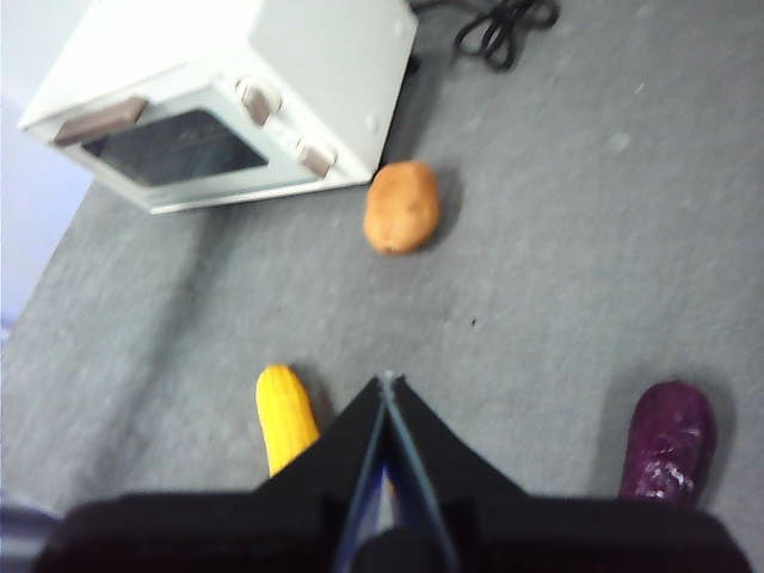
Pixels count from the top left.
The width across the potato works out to 2.5 inches.
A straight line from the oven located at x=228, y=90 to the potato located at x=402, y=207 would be 6.6 inches long.
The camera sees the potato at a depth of 17.4 inches.
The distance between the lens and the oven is 17.1 inches.
